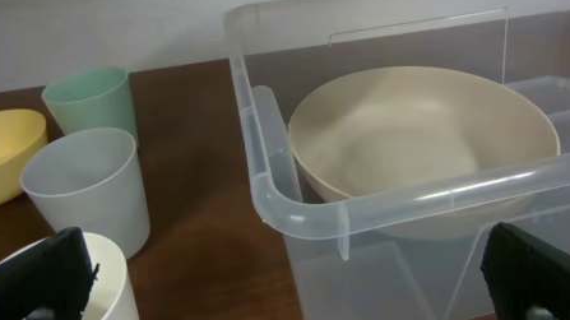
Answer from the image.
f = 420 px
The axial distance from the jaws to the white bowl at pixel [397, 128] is 28 centimetres.
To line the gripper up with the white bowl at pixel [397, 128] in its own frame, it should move 10 centimetres right and 13 centimetres down.
